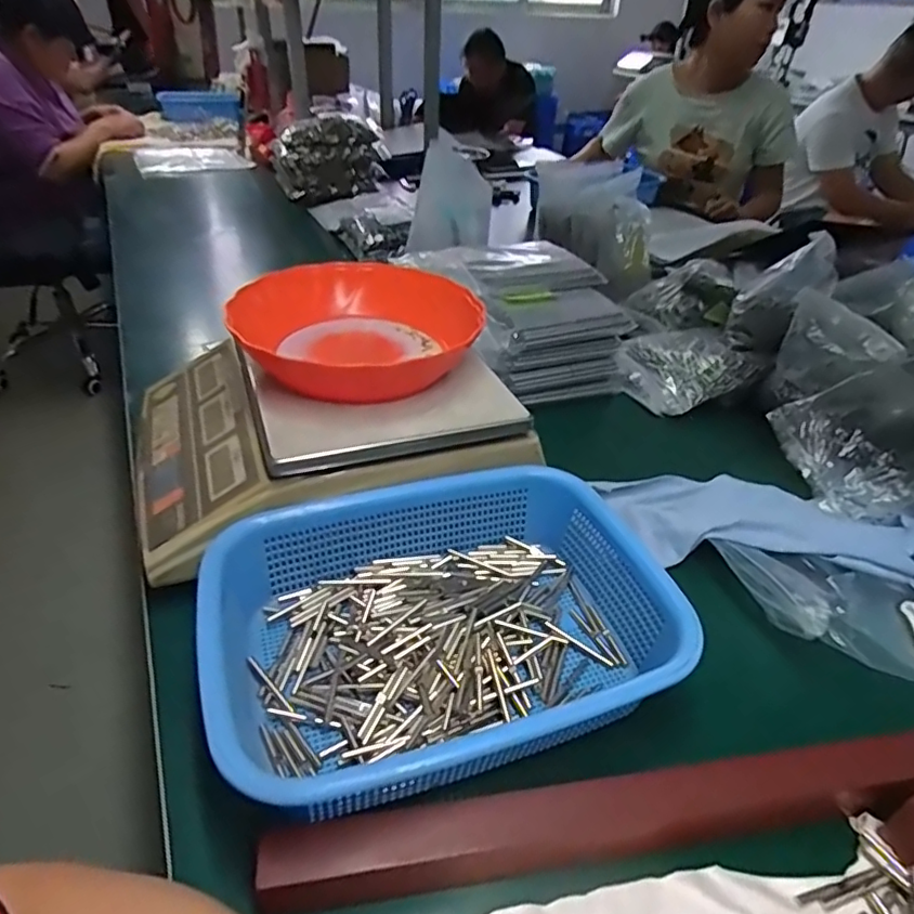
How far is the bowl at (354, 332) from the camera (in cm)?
53.3
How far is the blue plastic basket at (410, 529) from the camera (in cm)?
40.6
